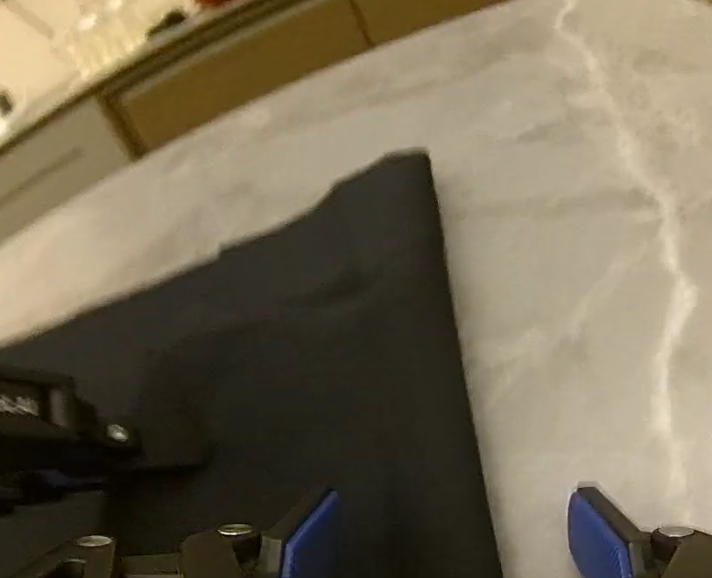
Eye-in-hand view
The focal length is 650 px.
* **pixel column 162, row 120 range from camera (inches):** 53.4
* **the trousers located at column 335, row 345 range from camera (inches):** 8.0
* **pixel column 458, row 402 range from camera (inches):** 6.7
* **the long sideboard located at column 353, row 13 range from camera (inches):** 49.1
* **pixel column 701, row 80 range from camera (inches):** 11.9
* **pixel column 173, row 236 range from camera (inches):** 16.0
